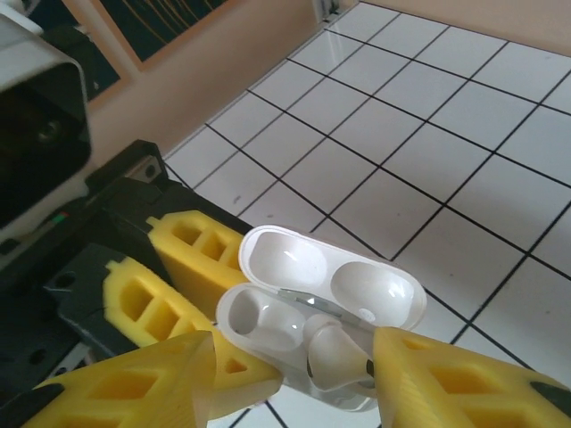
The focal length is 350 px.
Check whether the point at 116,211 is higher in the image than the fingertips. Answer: yes
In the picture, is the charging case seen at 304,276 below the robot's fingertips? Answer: no
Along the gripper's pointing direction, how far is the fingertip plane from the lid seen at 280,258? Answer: 1.2 in
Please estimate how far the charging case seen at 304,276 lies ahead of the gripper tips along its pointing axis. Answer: 1.0 in
